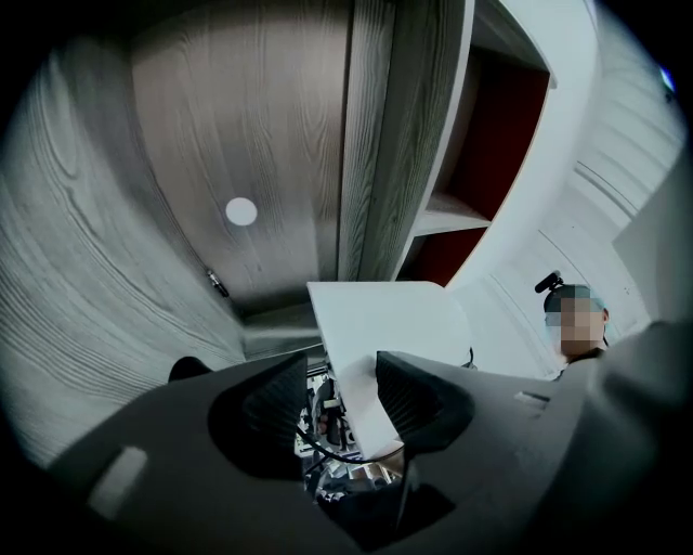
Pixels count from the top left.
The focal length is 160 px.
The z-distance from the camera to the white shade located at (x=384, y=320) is 12.0 cm.
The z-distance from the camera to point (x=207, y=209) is 20.1 cm.
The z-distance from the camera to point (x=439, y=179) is 30.1 cm.
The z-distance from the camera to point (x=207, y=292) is 26.3 cm.
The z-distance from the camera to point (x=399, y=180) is 19.0 cm.
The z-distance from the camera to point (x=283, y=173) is 20.9 cm.
